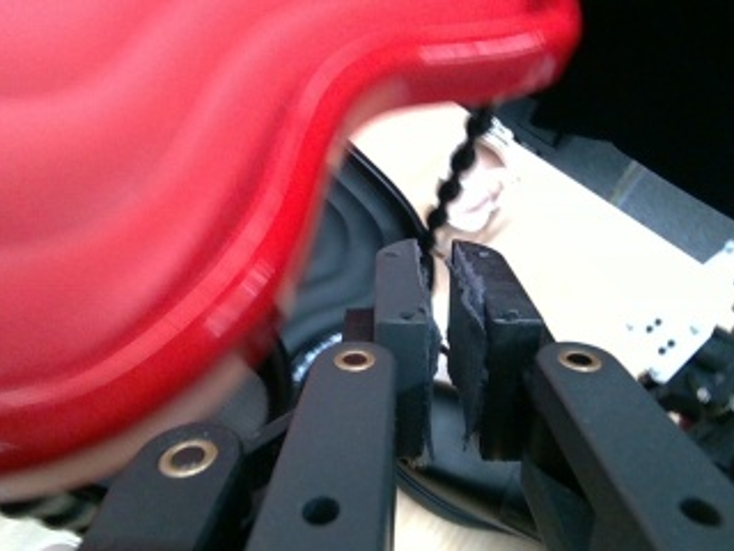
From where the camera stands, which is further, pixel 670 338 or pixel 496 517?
pixel 496 517

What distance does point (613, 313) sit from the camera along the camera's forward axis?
1.663 ft

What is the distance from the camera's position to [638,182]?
63.02 inches

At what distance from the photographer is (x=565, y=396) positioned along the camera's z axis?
65 mm

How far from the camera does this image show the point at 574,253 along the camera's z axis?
1.783ft

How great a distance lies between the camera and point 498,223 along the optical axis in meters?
0.550

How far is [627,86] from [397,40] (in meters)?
1.252

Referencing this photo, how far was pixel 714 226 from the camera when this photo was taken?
1536 mm

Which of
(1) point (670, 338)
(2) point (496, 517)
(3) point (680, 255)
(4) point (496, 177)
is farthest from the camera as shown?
(3) point (680, 255)

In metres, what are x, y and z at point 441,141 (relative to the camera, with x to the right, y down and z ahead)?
(0.091, -0.164, 0.604)

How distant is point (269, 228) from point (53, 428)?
5.4 centimetres

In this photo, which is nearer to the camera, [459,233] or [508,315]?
[508,315]

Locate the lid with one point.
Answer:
(106, 173)

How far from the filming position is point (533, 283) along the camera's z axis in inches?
20.17

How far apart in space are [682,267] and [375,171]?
40.6 cm

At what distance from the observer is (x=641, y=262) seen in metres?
0.551

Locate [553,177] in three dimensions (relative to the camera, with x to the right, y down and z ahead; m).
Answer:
(0.232, -0.121, 0.607)

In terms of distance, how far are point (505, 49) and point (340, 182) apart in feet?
0.721
